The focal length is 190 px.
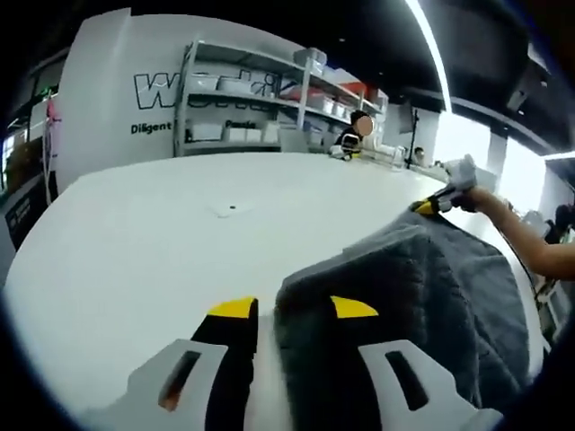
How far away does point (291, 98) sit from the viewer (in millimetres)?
2734

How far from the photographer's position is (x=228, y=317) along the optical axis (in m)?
0.082

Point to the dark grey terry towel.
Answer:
(422, 287)

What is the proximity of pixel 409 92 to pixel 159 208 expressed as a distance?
6140 mm

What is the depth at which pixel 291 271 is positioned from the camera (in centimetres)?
17.6

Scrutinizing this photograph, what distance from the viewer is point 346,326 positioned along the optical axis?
71 millimetres

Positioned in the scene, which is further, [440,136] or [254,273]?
[440,136]

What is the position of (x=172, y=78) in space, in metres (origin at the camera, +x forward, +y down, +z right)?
(1.509, -1.671, -1.431)

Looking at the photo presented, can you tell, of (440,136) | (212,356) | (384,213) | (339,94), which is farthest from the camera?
(440,136)

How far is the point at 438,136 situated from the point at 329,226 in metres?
6.239

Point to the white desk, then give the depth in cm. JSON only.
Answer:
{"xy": [162, 233], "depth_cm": 19.6}

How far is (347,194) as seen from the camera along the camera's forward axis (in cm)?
43.6

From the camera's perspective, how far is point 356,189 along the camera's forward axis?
495mm

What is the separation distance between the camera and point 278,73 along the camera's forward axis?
233.6 centimetres

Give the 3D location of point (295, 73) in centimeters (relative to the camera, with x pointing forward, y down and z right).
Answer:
(225.5, -213.8, 6.0)

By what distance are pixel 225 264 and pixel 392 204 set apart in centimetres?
40.2

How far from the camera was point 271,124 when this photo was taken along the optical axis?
234.1cm

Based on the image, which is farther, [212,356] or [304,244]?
[304,244]

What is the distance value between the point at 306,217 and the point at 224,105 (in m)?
2.565
